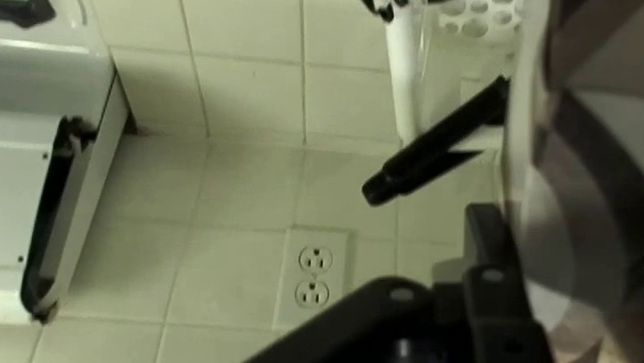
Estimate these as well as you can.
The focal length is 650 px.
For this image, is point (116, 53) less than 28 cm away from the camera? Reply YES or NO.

NO

